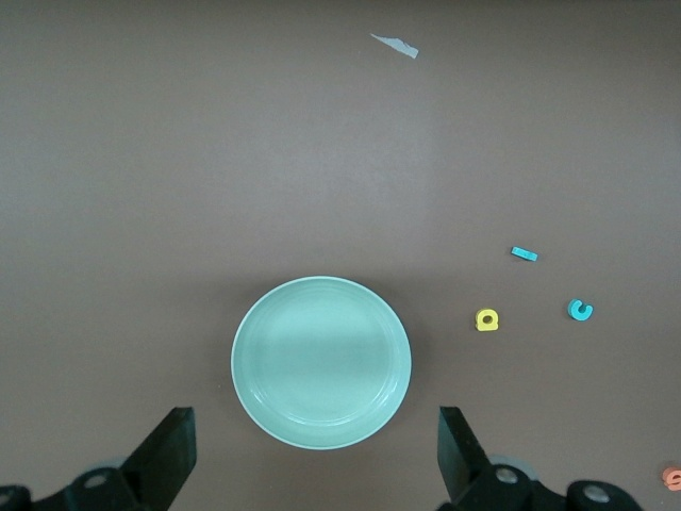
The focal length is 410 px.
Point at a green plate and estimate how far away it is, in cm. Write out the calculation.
Pixel: (322, 357)
Edges: (231, 363), (410, 363)
Apparent span = 410 - 231 = 179 px
Real span ~ 19.6 cm
Distance from the camera = focal length * real span / apparent span = 410 * 19.6 / 179 = 44.9 cm
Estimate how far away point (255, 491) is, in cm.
49.5
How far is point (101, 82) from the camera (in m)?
0.441
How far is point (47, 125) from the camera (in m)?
0.445
